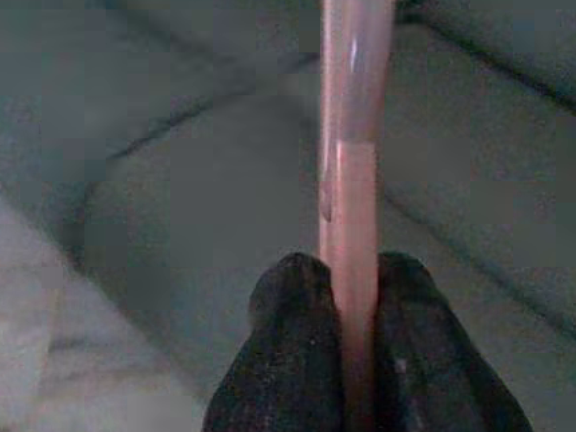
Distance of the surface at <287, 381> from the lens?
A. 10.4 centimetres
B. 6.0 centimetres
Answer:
B
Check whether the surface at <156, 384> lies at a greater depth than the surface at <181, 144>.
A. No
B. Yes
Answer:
B
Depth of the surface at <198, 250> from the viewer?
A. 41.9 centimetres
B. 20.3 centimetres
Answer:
A
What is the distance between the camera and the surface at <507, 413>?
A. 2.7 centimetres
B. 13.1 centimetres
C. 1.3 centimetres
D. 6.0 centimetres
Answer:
D
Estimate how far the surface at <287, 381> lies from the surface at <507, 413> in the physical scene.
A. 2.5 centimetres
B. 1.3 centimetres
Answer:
A
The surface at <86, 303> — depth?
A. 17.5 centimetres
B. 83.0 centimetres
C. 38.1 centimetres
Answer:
B
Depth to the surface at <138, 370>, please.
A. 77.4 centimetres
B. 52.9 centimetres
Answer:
A
